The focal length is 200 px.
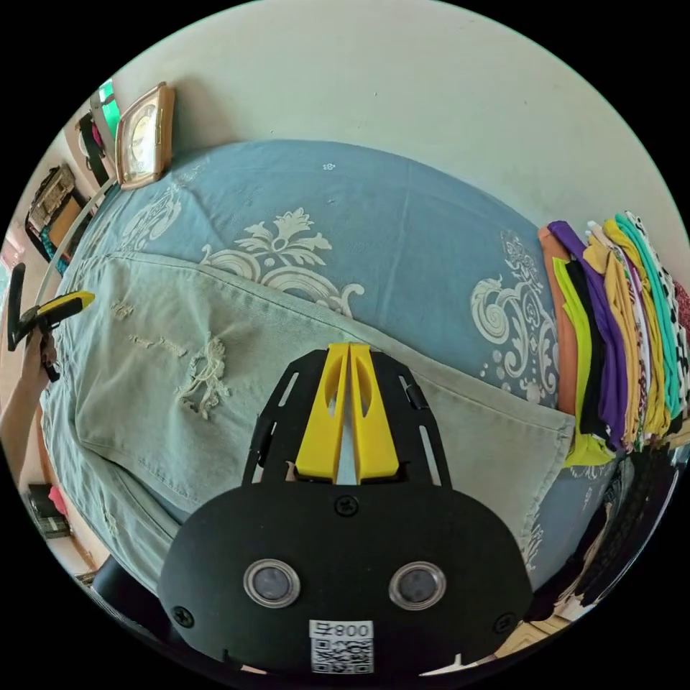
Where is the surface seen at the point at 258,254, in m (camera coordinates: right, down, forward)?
(-0.118, -0.126, 0.234)

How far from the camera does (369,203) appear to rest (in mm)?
265

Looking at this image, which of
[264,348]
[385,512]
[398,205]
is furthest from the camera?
[398,205]

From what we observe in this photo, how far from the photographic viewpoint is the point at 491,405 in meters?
0.201

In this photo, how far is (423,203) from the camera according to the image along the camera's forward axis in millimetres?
275

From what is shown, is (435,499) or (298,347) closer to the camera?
(435,499)

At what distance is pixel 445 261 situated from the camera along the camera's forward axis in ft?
0.810

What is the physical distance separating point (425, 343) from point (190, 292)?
0.310m

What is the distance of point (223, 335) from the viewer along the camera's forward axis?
0.203 metres

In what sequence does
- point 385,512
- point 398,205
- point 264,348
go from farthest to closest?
1. point 398,205
2. point 264,348
3. point 385,512

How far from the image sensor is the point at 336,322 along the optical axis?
0.216m

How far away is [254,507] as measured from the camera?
1.64 inches

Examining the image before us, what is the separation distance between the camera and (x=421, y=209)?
27.0 centimetres

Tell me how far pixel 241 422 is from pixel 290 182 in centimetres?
37.6

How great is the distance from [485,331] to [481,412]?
10.3 cm

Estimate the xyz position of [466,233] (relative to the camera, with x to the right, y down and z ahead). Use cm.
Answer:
(19.7, -19.1, 26.6)

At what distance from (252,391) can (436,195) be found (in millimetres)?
428

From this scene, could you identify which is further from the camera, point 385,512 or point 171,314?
point 171,314

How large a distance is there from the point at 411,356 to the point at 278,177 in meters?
0.382

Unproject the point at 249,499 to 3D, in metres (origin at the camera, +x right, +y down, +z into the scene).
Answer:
(-0.028, 0.042, 0.043)

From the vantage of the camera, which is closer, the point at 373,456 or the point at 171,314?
the point at 373,456

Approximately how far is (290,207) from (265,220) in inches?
1.73

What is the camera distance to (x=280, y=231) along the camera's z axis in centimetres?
24.4
